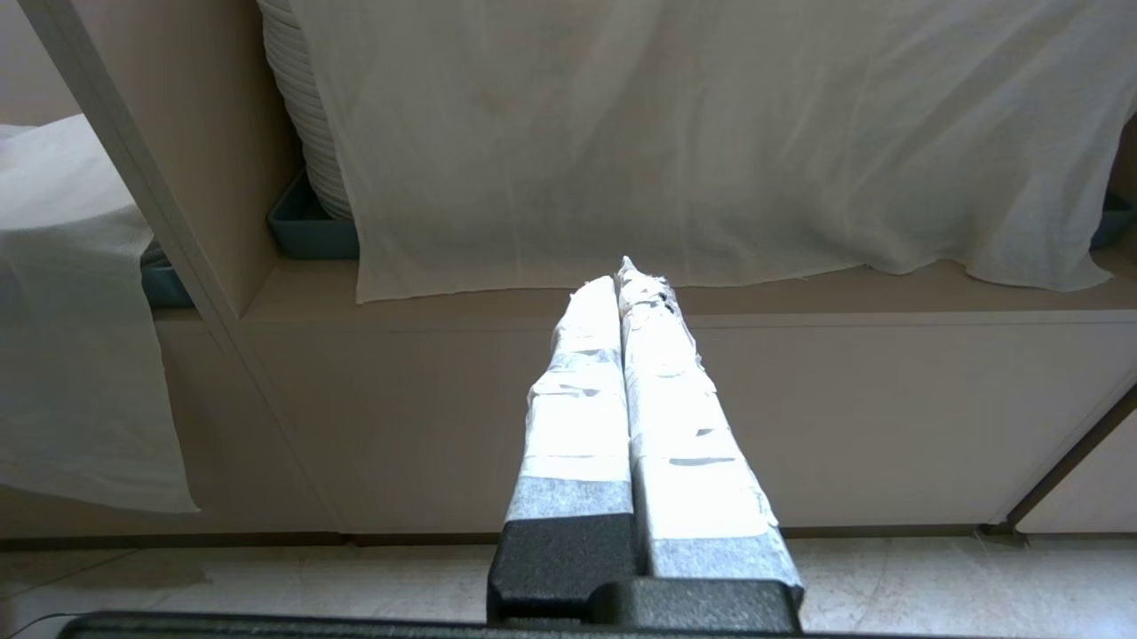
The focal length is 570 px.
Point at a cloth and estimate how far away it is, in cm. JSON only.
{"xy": [89, 437], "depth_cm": 51.1}
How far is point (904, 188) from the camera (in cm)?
48.2
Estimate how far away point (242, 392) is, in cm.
52.3
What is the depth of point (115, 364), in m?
0.483
